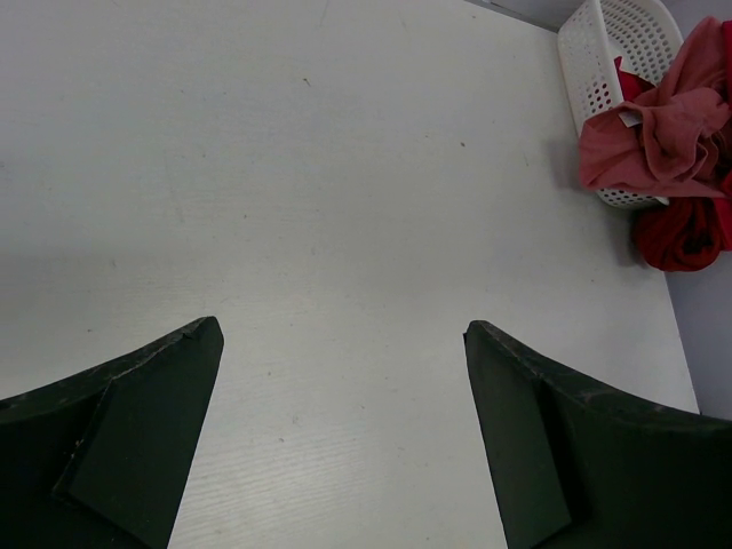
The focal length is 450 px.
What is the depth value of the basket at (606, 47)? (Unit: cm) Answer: 59.8 cm.
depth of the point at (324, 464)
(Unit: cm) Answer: The depth is 38.5 cm.
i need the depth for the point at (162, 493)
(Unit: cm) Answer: Maybe 10.9 cm.
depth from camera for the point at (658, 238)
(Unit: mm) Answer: Close to 610 mm.
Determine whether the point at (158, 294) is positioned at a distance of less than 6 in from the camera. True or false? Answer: false
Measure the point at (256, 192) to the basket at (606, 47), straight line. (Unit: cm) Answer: Approximately 52.3 cm.
